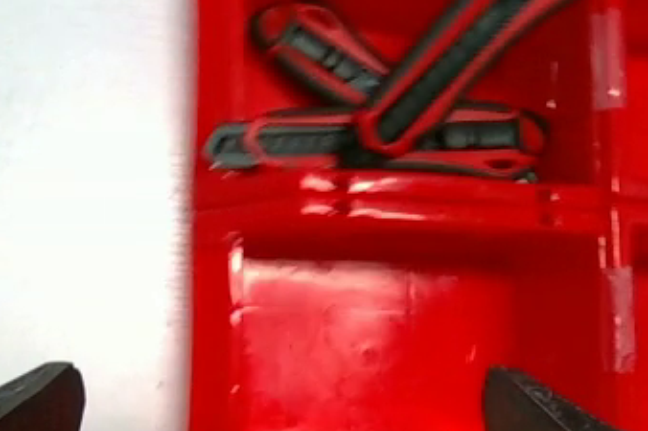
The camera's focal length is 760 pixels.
required lateral move for the bins at [376, 205]: right
forward reach from the gripper tips to the bins at [376, 205] (meters): 0.135
